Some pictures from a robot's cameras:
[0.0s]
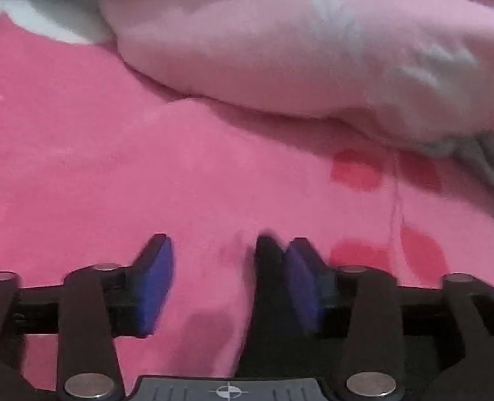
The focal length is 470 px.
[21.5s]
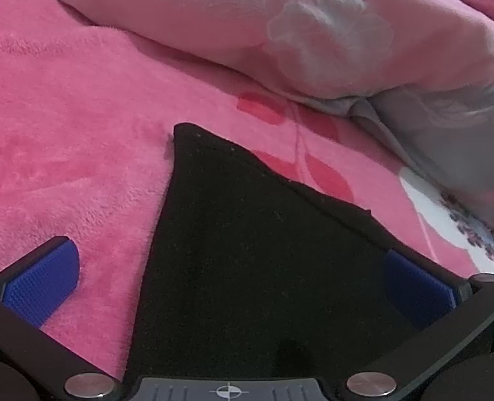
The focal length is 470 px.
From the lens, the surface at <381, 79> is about 39.0 centimetres away.
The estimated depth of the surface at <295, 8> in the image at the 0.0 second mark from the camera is 24.6 centimetres.
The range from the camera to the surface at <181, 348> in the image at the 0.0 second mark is 17.6 centimetres.
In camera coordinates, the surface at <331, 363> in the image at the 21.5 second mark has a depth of 17.5 centimetres.
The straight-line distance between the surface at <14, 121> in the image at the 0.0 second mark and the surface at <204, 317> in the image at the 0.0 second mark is 12.8 centimetres.
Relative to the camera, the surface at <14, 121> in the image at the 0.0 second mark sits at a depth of 20.9 centimetres.
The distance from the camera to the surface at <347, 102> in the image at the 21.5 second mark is 42.6 centimetres.
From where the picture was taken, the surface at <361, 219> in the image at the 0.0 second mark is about 29.0 centimetres away.
